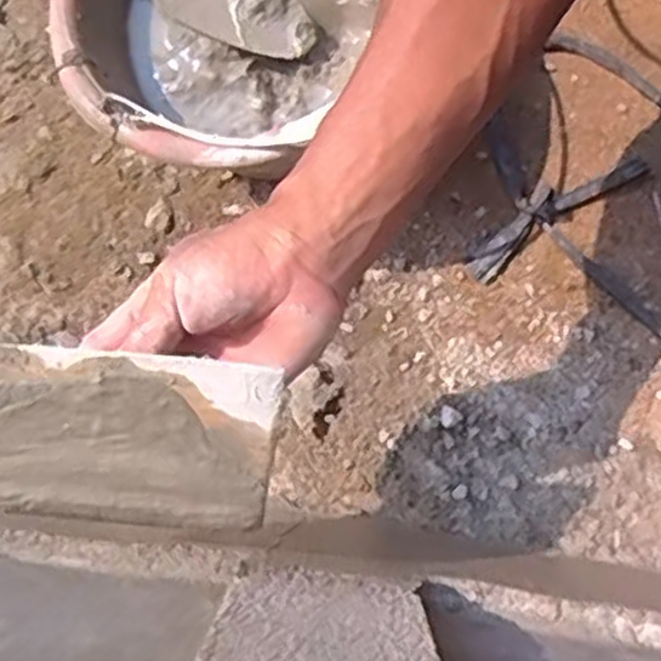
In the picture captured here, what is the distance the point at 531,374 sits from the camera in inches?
24.71

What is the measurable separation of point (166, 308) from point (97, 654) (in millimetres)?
136

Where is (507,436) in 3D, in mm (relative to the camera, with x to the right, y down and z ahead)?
(122, 69, 619)

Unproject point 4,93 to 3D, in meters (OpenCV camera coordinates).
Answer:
(-0.271, -0.196, 0.687)

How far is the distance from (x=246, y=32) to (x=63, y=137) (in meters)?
0.19

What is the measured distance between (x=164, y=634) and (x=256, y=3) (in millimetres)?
403

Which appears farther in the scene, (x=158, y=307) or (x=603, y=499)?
(x=603, y=499)

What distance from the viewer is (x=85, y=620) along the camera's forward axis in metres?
0.40

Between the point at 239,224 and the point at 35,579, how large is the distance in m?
0.21

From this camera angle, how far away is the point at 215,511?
1.296 feet

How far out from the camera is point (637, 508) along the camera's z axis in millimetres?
610

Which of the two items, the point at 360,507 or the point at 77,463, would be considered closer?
the point at 77,463

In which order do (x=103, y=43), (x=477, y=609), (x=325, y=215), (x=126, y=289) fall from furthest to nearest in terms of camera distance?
(x=126, y=289), (x=103, y=43), (x=477, y=609), (x=325, y=215)

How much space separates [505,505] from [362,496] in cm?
9.6

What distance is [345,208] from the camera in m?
0.38

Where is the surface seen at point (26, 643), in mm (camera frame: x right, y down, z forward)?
(-120, 120, 363)

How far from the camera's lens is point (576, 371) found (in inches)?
24.64

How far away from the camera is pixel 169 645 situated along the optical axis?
0.38 m

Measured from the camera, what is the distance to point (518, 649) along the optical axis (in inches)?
17.41

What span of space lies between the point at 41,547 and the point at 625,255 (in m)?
0.42

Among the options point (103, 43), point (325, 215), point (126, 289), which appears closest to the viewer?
point (325, 215)

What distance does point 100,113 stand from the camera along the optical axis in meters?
0.51

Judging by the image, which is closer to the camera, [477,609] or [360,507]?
[477,609]
